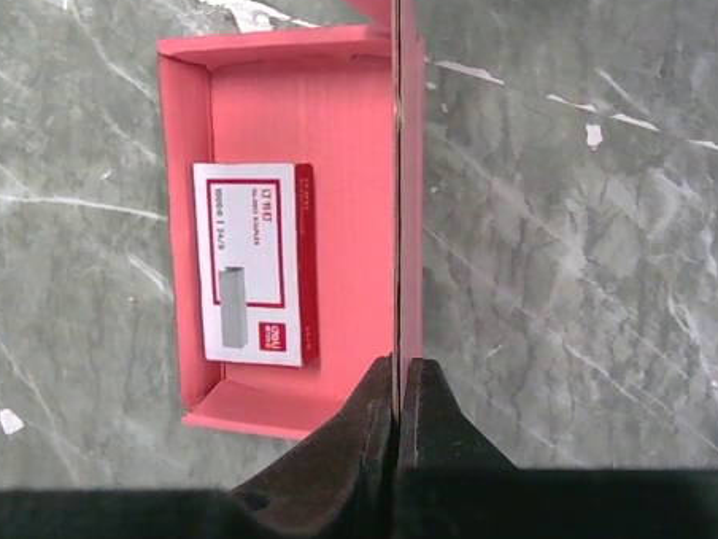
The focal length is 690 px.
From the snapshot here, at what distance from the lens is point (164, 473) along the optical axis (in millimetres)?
274

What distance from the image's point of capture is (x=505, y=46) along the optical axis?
240mm

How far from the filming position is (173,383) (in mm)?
269

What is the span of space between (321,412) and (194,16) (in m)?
0.14

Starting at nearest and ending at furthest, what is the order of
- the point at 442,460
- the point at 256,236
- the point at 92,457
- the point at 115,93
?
the point at 442,460, the point at 256,236, the point at 115,93, the point at 92,457

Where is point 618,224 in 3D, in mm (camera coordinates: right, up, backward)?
(95, 16, -245)

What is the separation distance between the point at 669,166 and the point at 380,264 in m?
0.11

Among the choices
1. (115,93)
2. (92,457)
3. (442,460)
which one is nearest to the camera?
(442,460)

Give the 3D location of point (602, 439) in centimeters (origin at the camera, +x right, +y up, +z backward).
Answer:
(9.4, -6.6, -25.6)

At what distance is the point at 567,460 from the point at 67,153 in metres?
0.22

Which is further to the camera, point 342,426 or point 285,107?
point 285,107

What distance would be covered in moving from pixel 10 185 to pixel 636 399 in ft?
0.80

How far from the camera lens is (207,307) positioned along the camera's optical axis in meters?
0.24

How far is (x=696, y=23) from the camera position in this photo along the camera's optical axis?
0.23 metres

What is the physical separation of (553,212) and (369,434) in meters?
0.17

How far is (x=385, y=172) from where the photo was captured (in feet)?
0.77

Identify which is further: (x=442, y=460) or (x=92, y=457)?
(x=92, y=457)

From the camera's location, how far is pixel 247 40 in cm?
21.7

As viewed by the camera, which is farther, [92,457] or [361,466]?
[92,457]

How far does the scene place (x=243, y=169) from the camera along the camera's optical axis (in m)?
0.23

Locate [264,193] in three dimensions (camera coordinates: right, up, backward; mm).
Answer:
(-30, 25, -232)

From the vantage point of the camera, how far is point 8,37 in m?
0.26

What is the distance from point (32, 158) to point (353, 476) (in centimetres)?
22.2
